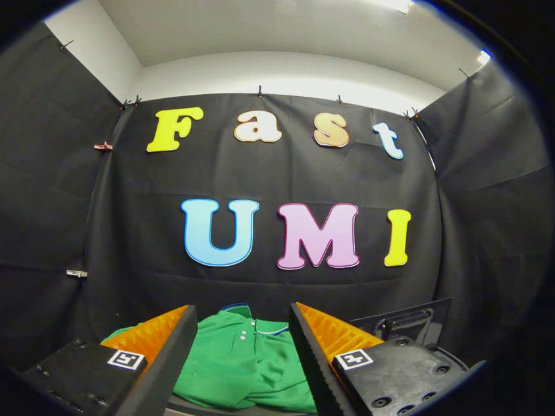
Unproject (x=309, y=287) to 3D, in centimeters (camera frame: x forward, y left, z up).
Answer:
(106.6, -18.2, -47.6)

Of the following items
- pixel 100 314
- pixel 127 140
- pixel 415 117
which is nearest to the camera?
pixel 100 314

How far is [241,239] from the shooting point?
1.09m

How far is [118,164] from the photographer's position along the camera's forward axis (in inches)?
42.60

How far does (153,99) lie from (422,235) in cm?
237.8

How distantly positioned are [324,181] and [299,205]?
0.23m

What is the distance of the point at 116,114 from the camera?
1.13 metres

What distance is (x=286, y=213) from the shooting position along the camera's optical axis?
1.15 metres

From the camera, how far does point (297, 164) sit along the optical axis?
125.0cm

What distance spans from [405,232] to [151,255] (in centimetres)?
154.6

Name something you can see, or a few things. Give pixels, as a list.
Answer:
- dark raised panel (402, 322)
- green polo shirt (241, 365)

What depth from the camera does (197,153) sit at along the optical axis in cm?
118.3

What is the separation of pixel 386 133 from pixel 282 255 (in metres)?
1.34

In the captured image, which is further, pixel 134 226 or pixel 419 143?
pixel 419 143

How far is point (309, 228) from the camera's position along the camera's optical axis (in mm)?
1149

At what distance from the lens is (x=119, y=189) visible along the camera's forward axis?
104.8cm

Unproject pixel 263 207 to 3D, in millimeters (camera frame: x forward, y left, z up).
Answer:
(1147, 73, 2)

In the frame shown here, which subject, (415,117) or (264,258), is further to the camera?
(415,117)
